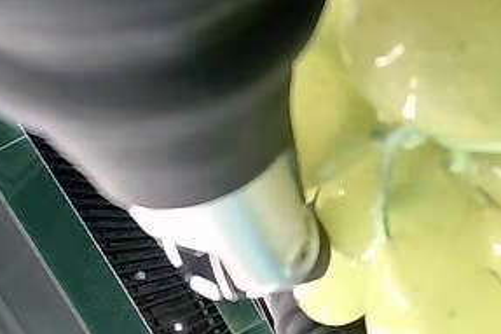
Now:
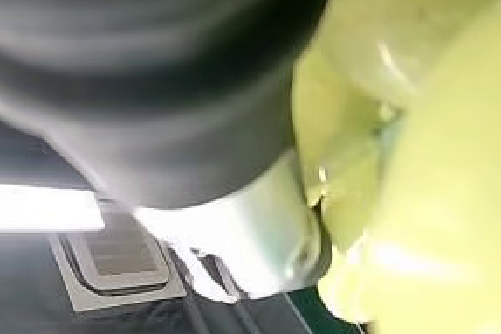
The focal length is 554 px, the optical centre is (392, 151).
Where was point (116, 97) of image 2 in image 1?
on the gripper
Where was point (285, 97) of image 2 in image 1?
on the gripper
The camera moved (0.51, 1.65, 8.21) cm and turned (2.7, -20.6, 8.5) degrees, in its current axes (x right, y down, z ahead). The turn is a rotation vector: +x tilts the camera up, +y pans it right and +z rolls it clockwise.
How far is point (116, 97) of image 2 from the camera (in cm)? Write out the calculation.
In image 1: it moves with the camera, so can't triangulate
Depth ≈ 5.8 cm
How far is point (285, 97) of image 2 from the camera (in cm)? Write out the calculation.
In image 1: it moves with the camera, so can't triangulate
Depth ≈ 6.9 cm
